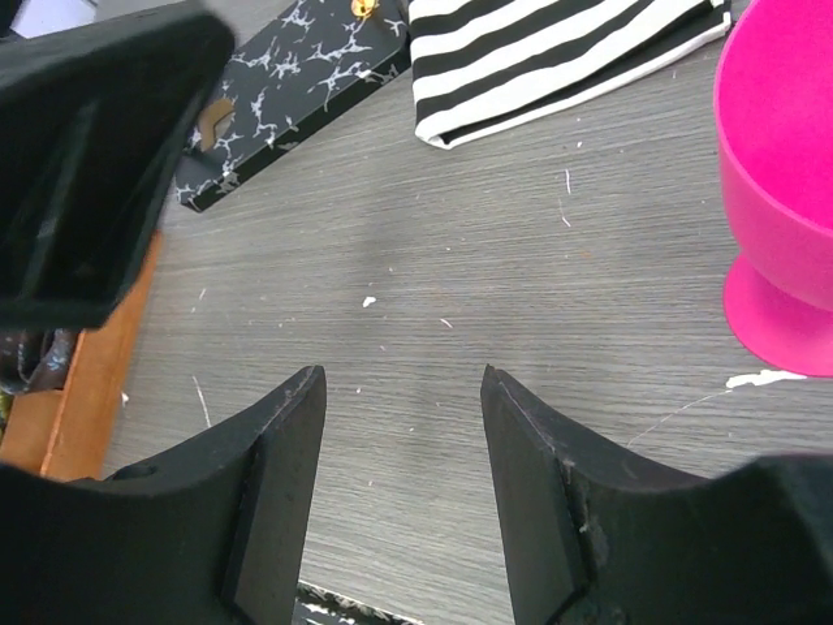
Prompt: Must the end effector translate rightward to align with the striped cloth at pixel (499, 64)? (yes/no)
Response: Yes

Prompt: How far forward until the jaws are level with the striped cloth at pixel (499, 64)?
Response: Approx. 0.272 meters.

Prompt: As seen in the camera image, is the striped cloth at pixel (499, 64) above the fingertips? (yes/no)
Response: Yes.

